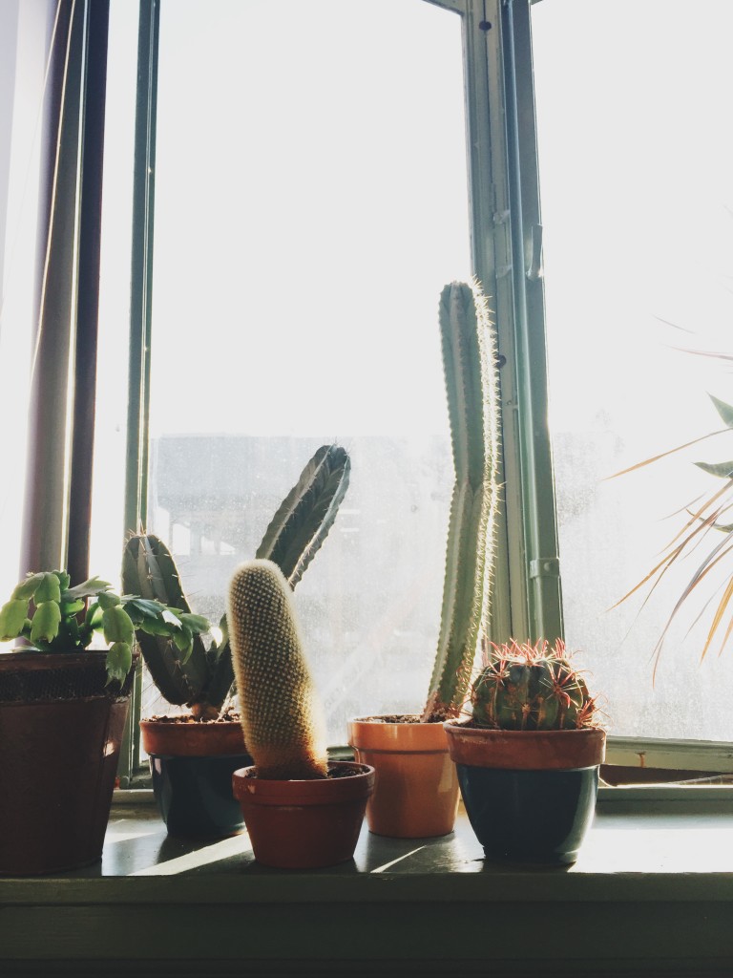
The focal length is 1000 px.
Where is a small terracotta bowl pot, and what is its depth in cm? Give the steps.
Pixel: (303, 816)
Opposite edges: (245, 823), (366, 807)
Apparent size = sqrt((366 - 245)^2 + (823 - 807)^2) = 122 px
Real size ≈ 9.7 cm
Distance from the camera = focal length * real size / apparent size = 1000 * 9.7 / 122 = 79.5 cm
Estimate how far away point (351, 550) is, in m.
1.13
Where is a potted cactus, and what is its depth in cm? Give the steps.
Pixel: (466, 575)
Opposite edges: (411, 833), (478, 286)
Apparent size = sqrt((478 - 411)^2 + (833 - 286)^2) = 551 px
Real size ≈ 50.5 cm
Distance from the camera = focal length * real size / apparent size = 1000 * 50.5 / 551 = 91.7 cm
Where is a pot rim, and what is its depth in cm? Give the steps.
Pixel: (526, 748)
Opposite edges: (448, 742), (604, 750)
Apparent size = sqrt((604 - 448)^2 + (750 - 742)^2) = 156 px
Real size ≈ 12.5 cm
Distance from the camera = focal length * real size / apparent size = 1000 * 12.5 / 156 = 80.1 cm
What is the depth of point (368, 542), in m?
1.14
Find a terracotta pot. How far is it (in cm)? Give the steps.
Pixel: (528, 789)
Opposite edges: (448, 740), (588, 824)
Apparent size = sqrt((588 - 448)^2 + (824 - 740)^2) = 163 px
Real size ≈ 13.1 cm
Distance from the camera = focal length * real size / apparent size = 1000 * 13.1 / 163 = 80.4 cm
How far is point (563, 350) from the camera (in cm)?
115.3
